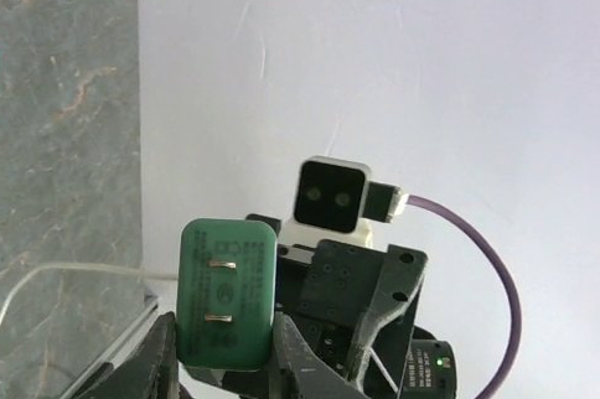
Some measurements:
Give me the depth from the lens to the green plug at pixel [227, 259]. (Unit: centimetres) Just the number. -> 13.2
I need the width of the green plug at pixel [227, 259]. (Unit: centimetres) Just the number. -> 2.6
